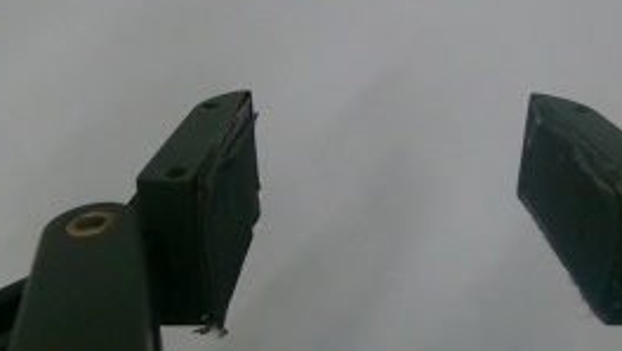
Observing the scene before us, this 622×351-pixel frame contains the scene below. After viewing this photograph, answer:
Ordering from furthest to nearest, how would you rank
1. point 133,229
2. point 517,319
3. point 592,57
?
1. point 592,57
2. point 517,319
3. point 133,229

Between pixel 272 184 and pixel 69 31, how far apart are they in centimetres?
9.2

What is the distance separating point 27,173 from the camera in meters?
0.17

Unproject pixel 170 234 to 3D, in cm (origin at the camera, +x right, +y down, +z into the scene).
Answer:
(-2.1, 0.9, 7.9)

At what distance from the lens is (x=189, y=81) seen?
0.589 feet

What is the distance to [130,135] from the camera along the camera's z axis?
175 mm

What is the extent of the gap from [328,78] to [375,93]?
1.7 centimetres

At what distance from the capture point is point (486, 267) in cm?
16.1

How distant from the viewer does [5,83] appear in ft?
0.59

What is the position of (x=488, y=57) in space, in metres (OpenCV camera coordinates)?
(0.065, -0.043, 0.180)

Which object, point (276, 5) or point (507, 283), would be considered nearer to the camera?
point (507, 283)

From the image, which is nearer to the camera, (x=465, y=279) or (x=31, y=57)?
(x=465, y=279)

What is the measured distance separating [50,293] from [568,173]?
81 millimetres

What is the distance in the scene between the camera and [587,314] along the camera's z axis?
0.16 metres

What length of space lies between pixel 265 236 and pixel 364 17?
8.7 centimetres

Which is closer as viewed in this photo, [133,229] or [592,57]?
[133,229]

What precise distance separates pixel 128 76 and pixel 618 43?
0.18 metres

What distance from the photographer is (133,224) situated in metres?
0.08

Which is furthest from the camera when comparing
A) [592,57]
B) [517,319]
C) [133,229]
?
[592,57]

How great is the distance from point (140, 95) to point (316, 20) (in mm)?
67

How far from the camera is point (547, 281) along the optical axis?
160 millimetres

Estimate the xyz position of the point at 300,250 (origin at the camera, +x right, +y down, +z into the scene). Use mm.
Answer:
(-3, 23, 164)

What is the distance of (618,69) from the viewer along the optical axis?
0.18 meters
